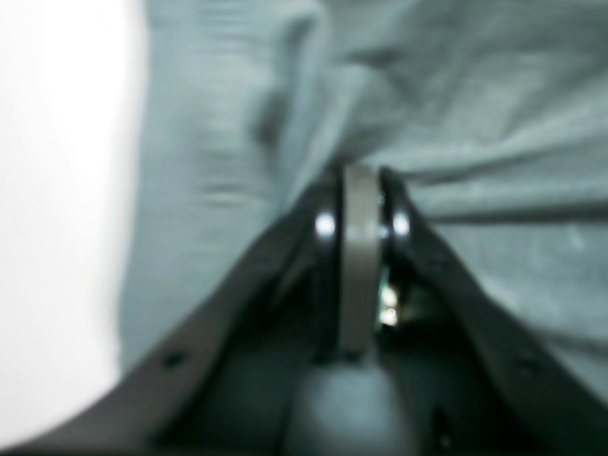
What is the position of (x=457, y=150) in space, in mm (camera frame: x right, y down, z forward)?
(45, -23, 125)

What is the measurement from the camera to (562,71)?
0.12m

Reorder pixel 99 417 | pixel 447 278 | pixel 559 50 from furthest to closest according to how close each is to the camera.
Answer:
pixel 559 50
pixel 447 278
pixel 99 417

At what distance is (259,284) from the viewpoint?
0.08 metres

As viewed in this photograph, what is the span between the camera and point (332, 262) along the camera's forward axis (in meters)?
0.10

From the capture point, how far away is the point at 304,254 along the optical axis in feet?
0.31

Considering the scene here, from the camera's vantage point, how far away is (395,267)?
0.10 metres

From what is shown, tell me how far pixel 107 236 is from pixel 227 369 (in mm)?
99

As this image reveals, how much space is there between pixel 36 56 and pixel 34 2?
16 millimetres

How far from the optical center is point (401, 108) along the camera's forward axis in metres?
0.13

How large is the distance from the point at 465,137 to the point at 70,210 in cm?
12.5

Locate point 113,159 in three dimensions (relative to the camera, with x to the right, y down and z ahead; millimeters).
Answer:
(-59, -22, 146)

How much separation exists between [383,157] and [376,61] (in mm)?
28

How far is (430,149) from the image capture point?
12.6 cm

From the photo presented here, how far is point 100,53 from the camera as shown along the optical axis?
0.14 metres

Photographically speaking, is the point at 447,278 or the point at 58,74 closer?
the point at 447,278

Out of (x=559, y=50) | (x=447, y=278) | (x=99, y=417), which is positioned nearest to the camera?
(x=99, y=417)

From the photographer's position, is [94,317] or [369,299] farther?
[94,317]

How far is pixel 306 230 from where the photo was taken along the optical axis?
0.10 m

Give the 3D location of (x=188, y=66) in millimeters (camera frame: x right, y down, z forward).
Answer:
(-35, -49, 138)

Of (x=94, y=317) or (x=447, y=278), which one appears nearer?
(x=447, y=278)

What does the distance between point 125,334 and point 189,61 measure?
90 millimetres

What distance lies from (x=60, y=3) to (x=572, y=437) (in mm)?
167
